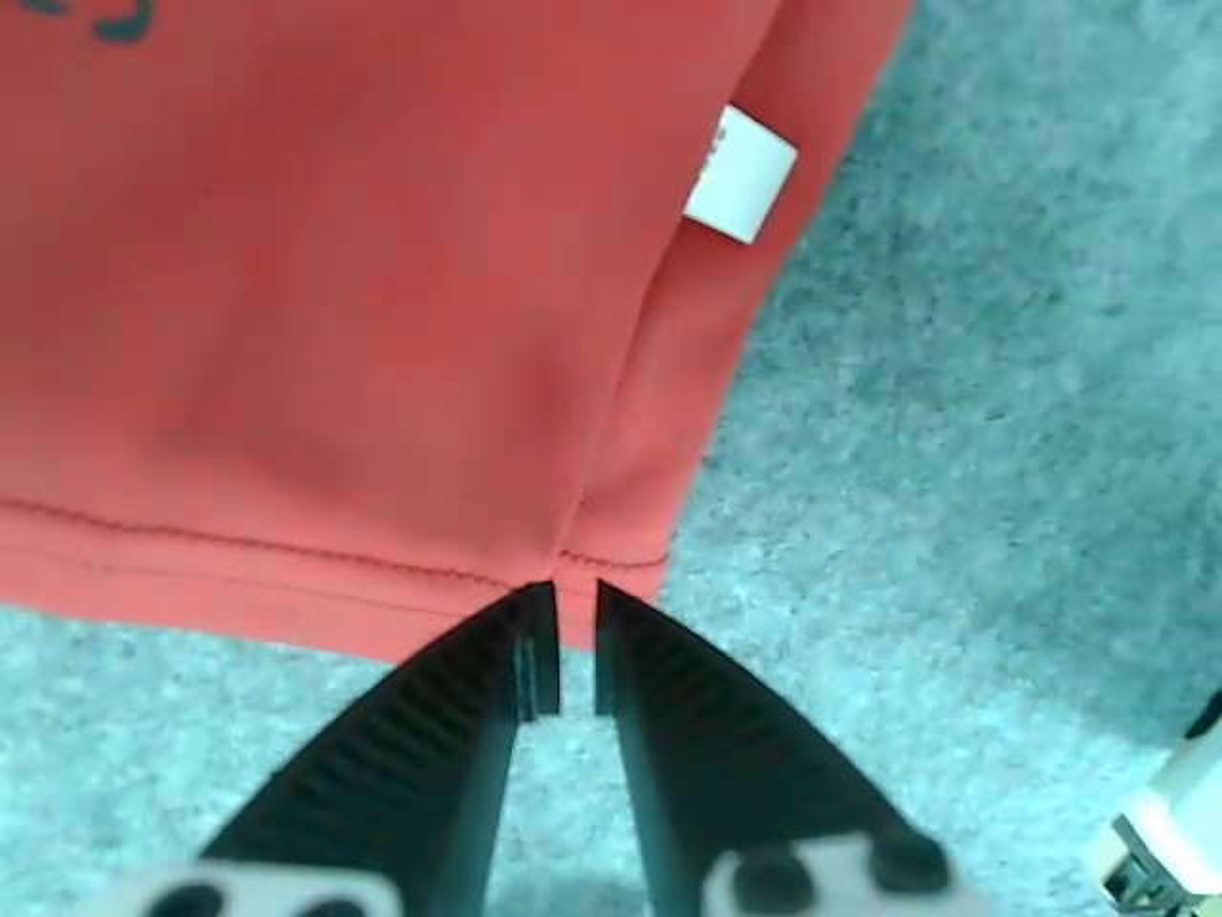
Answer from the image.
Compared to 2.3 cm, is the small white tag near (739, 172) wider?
no
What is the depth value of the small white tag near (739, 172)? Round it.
0.13 m
